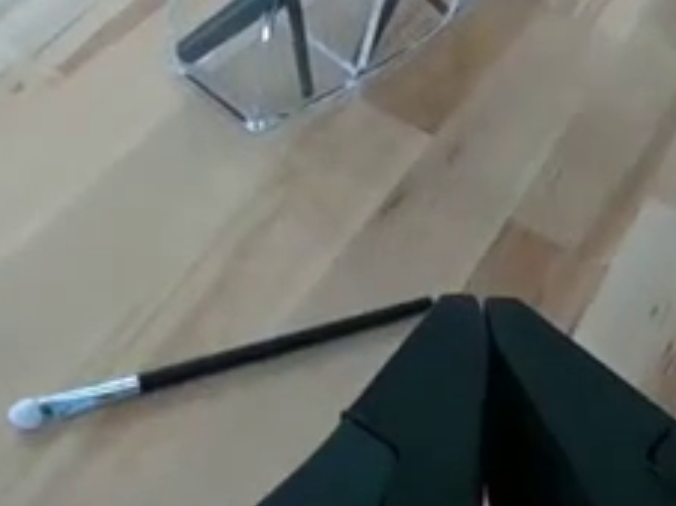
lens-to-spot at pixel column 489, row 186 distance (inches):
14
the spot at pixel column 272, row 120 behind the spot at pixel column 611, row 462 (depth) (inches):
12
depth at the spot at pixel column 549, row 117 (inches):
16
distance camera to the spot at pixel column 311, row 349 (inches):
12
farther one between the spot at pixel column 421, row 132 and the spot at pixel column 37, row 236:
spot at pixel column 421, row 132
distance from the spot at pixel column 37, row 236 to the spot at pixel column 311, row 349 (inches):
4
